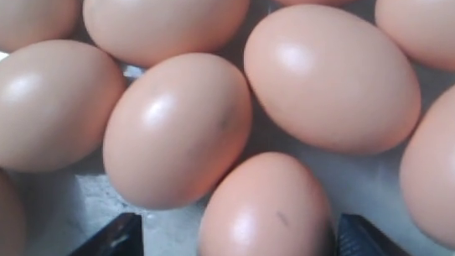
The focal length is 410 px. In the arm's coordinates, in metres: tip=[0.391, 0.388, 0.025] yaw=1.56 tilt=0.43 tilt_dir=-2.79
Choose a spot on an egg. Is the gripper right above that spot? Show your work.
Egg: at (48, 99)
Spot straight below the gripper: (243, 242)
Error right in the picture ≈ -0.058 m
Error up in the picture ≈ 0.040 m
Picture right, in the arm's axes = (cos(yaw), sin(yaw)) = (cos(1.56), sin(1.56)) = (0.011, 1.000)
Picture up, in the arm's axes = (-sin(yaw), cos(yaw)) = (-1.000, 0.011)
Move = error right * picture right + error up * picture up = -0.058 * (0.011, 1.000) + 0.040 * (-1.000, 0.011) = (-0.041, -0.058) m
Goal = tip + move = (0.391, 0.388) + (-0.041, -0.058) = (0.350, 0.330) m
Length of the move = sqrt((-0.041)^2 + (-0.058)^2) = 0.071 m
Lined up (within 0.02 m)? 0.071 >= 0.02, so no
